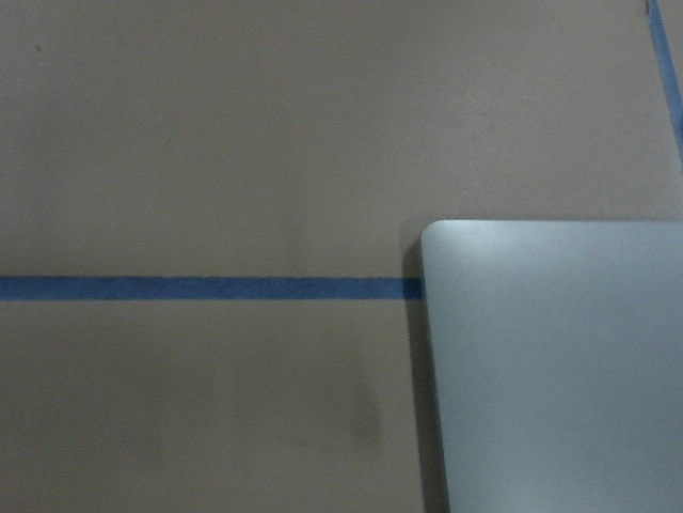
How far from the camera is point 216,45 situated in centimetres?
23.7

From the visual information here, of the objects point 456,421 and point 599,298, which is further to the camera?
point 599,298

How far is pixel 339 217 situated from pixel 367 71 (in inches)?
3.08

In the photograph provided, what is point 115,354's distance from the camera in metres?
0.198

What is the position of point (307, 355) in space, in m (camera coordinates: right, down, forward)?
(-0.014, 0.040, 0.208)

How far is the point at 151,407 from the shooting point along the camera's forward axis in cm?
19.5

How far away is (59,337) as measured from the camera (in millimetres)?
196

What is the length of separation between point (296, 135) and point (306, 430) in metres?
0.131

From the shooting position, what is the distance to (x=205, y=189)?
0.718 ft

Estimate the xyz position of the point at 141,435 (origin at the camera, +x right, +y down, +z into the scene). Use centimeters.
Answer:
(-7.8, 6.8, 19.2)

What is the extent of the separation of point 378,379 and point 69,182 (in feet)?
0.510

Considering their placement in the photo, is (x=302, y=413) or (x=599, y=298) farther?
(x=599, y=298)

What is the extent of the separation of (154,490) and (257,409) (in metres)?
0.048

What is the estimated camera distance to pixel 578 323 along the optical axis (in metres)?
0.220

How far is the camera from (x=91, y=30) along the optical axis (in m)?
0.229

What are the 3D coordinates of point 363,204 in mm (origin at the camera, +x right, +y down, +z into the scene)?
(10, -25, 228)

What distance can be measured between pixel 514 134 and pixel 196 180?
0.513ft

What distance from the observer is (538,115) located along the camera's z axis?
25.4 centimetres

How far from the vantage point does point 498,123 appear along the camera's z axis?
0.818 feet

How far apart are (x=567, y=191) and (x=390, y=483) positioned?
16.1 centimetres
